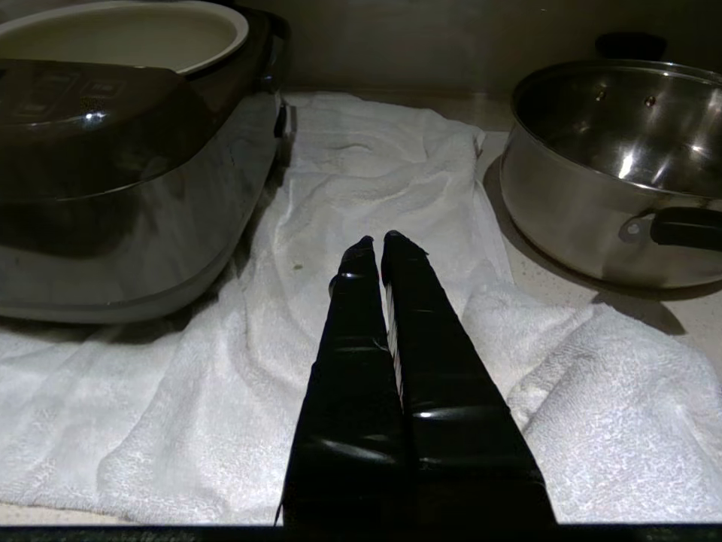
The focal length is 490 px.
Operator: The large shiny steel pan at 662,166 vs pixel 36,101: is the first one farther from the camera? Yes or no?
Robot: yes
